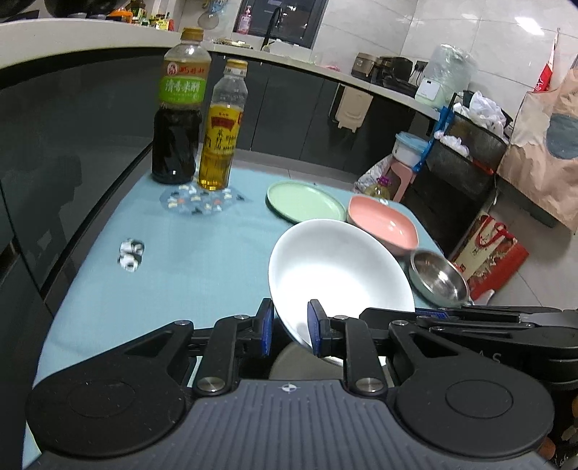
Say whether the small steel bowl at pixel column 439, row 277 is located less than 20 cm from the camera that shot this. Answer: No.
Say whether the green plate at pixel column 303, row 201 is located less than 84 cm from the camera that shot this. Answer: Yes.
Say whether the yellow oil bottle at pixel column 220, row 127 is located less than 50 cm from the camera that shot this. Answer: Yes.
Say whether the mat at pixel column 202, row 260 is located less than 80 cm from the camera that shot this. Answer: Yes.
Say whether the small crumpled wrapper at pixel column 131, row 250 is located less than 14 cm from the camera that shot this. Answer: No.
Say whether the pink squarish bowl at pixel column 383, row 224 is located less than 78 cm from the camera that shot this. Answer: Yes.
